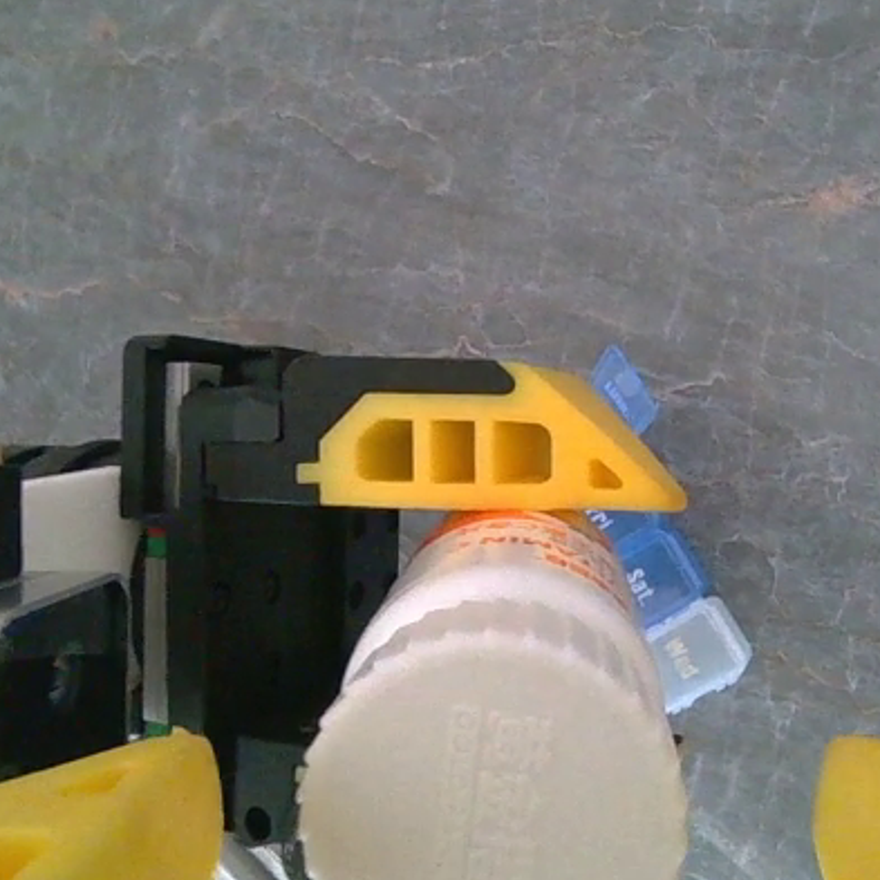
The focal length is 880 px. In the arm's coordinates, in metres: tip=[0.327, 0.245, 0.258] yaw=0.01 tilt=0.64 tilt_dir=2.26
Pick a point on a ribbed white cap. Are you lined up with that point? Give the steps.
Ribbed white cap: pixel (495, 804)
Where the gripper would land if lowered straight down: (518, 778)
Gap right in the picture ≈ 0.003 m
Gap up in the picture ≈ 0.002 m
Picture right, in the arm's axes = (cos(yaw), sin(yaw)) = (cos(0.01), sin(0.01)) = (1.000, 0.010)
Picture up, in the arm's axes = (-sin(yaw), cos(yaw)) = (-0.010, 1.000)
Move = gap right × picture right + gap up × picture up = 0.003 × (1.000, 0.010) + 0.002 × (-0.010, 1.000) = (0.003, 0.002) m
Goal = tip + move = (0.327, 0.245) + (0.003, 0.002) = (0.330, 0.247) m
Distance to move = √(0.003² + 0.002²) = 0.004 m
Lined up (within 0.02 m)? 0.004 < 0.02, so yes
